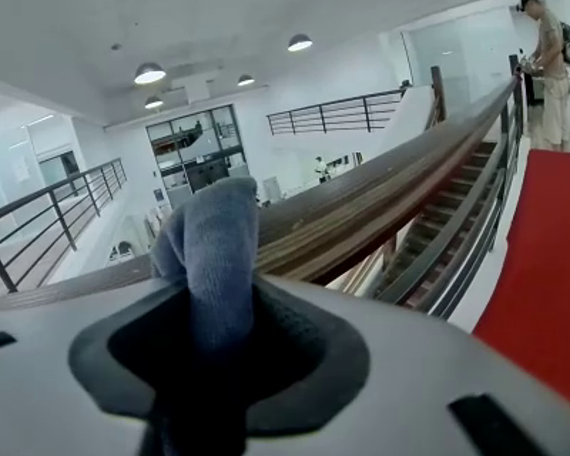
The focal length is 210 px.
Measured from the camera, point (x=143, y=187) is 662.0 cm away.
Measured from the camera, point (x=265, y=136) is 824.8 cm away.
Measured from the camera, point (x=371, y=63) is 414.5 cm away.
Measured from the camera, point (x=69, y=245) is 198.9 cm away.
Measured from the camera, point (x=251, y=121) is 783.3 cm away.
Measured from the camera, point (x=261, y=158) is 850.1 cm away.
